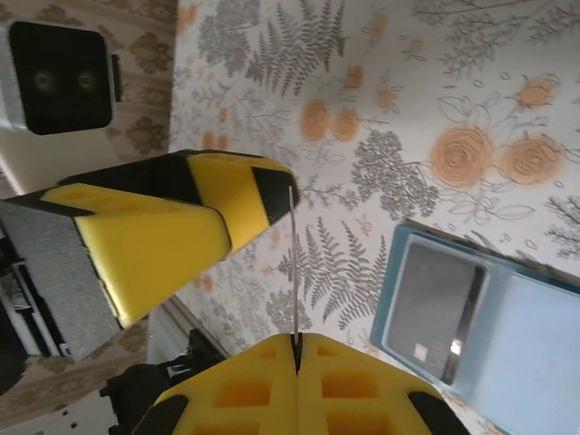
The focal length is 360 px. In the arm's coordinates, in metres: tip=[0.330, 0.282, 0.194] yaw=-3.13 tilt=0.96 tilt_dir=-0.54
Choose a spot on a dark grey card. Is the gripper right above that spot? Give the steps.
Dark grey card: at (432, 304)
Going straight down, the gripper lands at: (524, 276)
Error right in the picture ≈ -0.057 m
Error up in the picture ≈ -0.025 m
Picture right, in the arm's axes = (cos(yaw), sin(yaw)) = (cos(-3.13), sin(-3.13)) = (-1.000, -0.012)
Picture up, in the arm's axes = (-sin(yaw), cos(yaw)) = (0.012, -1.000)
Move = error right * picture right + error up * picture up = -0.057 * (-1.000, -0.012) + (-0.025) * (0.012, -1.000) = (0.057, 0.026) m
New position = tip + move = (0.330, 0.282) + (0.057, 0.026) = (0.387, 0.308) m
Length of the move = sqrt(0.057^2 + 0.026^2) = 0.063 m
Lined up (within 0.02 m)? 0.063 >= 0.02, so no
